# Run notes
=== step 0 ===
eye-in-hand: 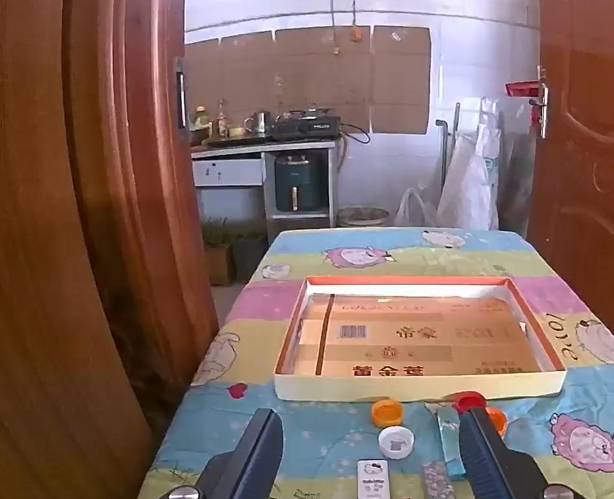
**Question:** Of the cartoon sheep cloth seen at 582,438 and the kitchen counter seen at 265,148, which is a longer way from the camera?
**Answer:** kitchen counter

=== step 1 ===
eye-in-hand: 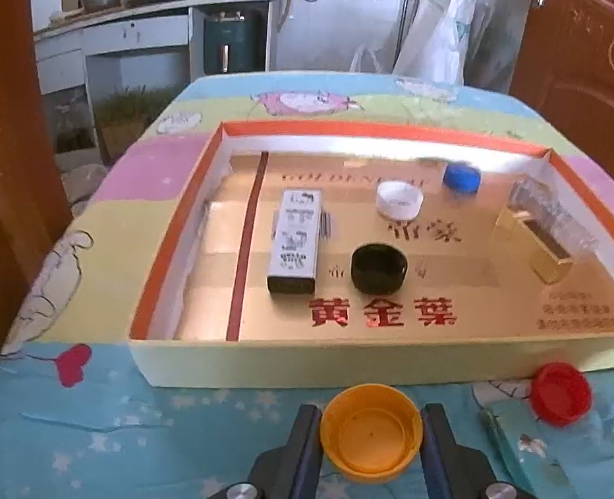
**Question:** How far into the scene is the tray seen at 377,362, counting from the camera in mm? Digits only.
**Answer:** 153

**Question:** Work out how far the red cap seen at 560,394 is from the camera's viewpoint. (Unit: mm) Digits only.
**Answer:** 149

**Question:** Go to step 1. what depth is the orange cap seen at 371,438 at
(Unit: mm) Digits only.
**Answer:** 106

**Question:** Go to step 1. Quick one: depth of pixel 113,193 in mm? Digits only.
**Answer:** 297

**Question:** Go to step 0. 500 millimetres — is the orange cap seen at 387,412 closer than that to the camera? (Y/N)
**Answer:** Y

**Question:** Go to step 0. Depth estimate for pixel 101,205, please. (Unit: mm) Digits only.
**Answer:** 349

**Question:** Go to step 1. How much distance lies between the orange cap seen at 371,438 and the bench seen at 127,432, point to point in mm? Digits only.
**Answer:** 106

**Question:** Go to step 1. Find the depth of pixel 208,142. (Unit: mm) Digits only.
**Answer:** 287

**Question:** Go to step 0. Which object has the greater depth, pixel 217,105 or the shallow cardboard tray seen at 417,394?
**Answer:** pixel 217,105

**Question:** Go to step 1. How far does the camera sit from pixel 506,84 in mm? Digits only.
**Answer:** 1358

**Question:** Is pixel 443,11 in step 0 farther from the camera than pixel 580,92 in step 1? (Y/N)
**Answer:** Y

